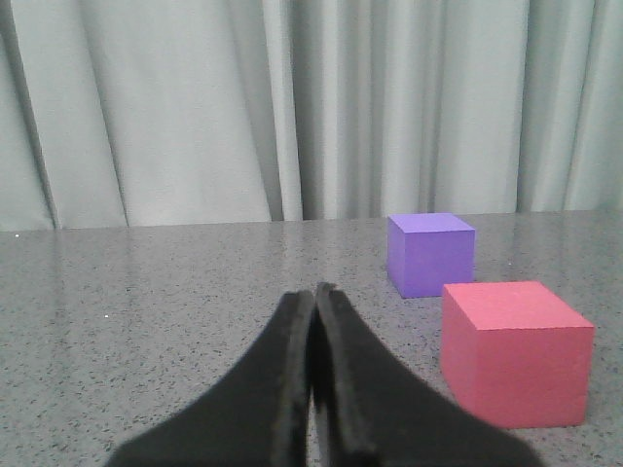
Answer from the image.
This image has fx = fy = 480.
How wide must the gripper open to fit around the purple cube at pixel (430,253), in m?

about 0.080 m

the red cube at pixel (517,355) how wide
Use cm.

about 8.4 cm

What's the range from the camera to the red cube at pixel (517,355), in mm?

about 245 mm

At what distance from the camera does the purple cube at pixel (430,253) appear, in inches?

about 16.0 in

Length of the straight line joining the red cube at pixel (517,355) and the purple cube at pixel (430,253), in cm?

about 16.6 cm

